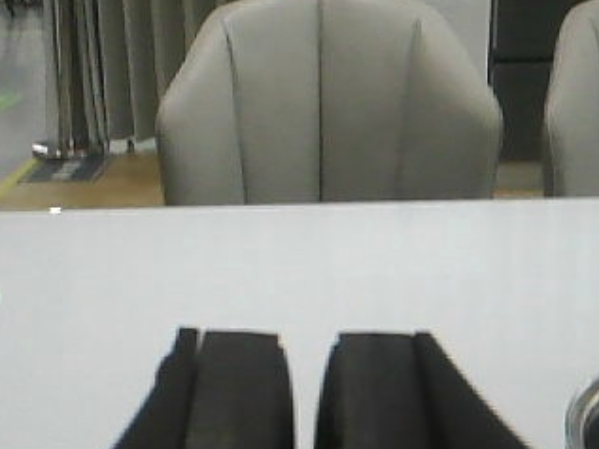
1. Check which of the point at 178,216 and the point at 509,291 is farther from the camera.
the point at 178,216
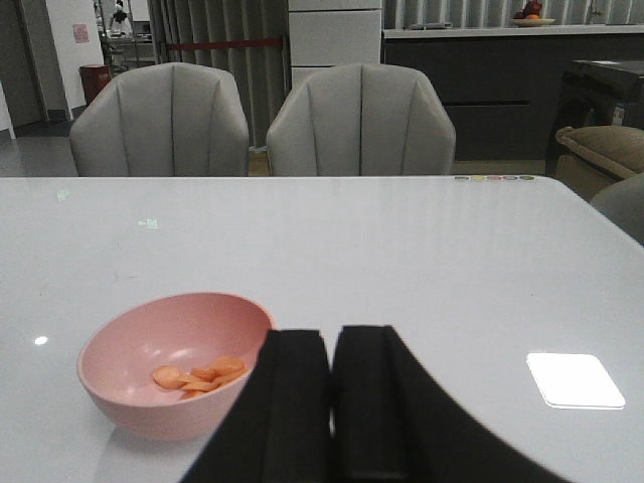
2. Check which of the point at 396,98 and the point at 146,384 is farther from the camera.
the point at 396,98
